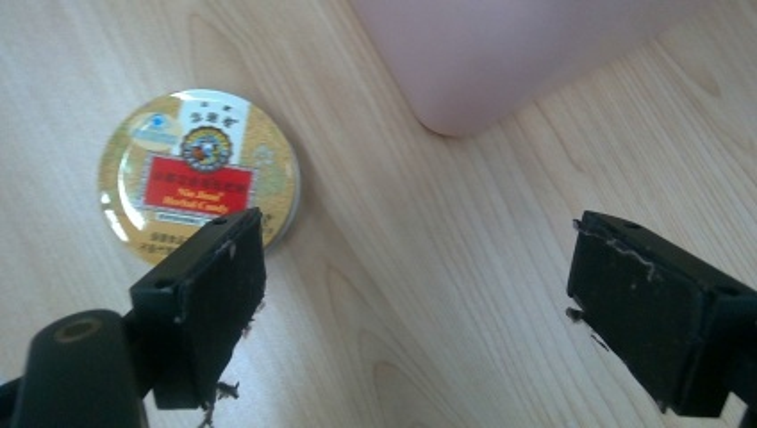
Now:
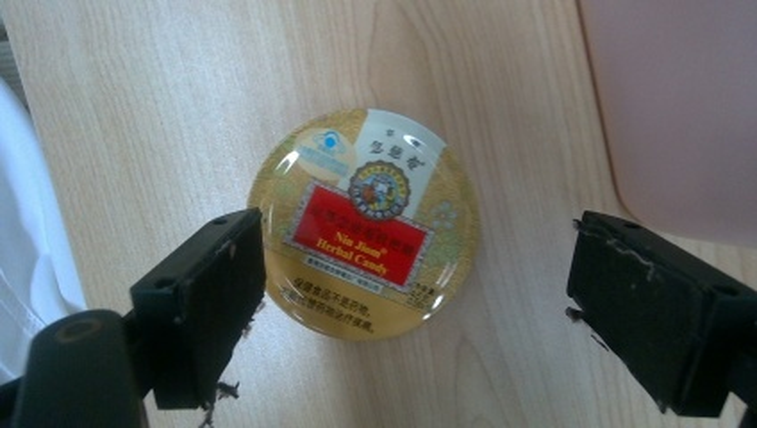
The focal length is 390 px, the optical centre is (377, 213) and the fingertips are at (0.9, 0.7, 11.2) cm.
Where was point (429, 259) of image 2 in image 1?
[260, 191]
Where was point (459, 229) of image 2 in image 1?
[279, 163]
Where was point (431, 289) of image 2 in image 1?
[267, 215]
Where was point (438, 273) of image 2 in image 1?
[270, 201]
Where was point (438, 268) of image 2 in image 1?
[269, 197]
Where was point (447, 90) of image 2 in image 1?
[261, 74]
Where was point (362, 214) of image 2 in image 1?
[196, 170]
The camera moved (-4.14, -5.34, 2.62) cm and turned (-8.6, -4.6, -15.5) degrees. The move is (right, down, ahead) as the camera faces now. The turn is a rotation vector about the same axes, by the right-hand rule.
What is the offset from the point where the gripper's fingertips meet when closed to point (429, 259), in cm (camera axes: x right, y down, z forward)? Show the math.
In image 1: (260, 191)
Lens distortion: small
Without the rotation = (260, 191) rotated by (8.6, 4.6, 15.5) degrees = (309, 106)
Disparity in y = 106 - 259 = -153 px
Pixels from centre = 106 - 213 = -107 px
Depth = (focal length * move down - pixels from centre * move ahead) / disparity = (390 * (-5.34) - (-107) * 2.62) / (-153) = (-2082.6 - (-280.34)) / (-153) = -1802.26 / (-153) = 11.8 cm
Right of the camera = (x - centre x) * depth / focal length = (429 - 377) * 11.8 / 390 = 1.6 cm
Down from the camera = (y - centre y) * depth / focal length = (259 - 213) * 11.8 / 390 = 1.4 cm
From the fingertips = (right, down, depth) - fingertips = (1.6, 1.4, 11.8) - (0.9, 0.7, 11.2) = (0.7, 0.7, 0.6) cm
Would the fingertips close on that exact spot? yes
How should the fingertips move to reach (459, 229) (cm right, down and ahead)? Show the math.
In image 1: (279, 163)
Lens distortion: small
Without the rotation = (279, 163) rotated by (8.6, 4.6, 15.5) degrees = (334, 83)
Disparity in y = 83 - 229 = -146 px
Pixels from centre = 83 - 213 = -130 px
Depth = (focal length * move down - pixels from centre * move ahead) / disparity = (390 * (-5.34) - (-130) * 2.62) / (-146) = (-2082.6 - (-340.6)) / (-146) = -1742 / (-146) = 11.9 cm
Right of the camera = (x - centre x) * depth / focal length = (459 - 377) * 11.9 / 390 = 2.5 cm
Down from the camera = (y - centre y) * depth / focal length = (229 - 213) * 11.9 / 390 = 0.5 cm
From the fingertips = (right, down, depth) - fingertips = (2.5, 0.5, 11.9) - (0.9, 0.7, 11.2) = (1.6, -0.2, 0.7) cm
Would the fingertips close on that exact spot? maybe
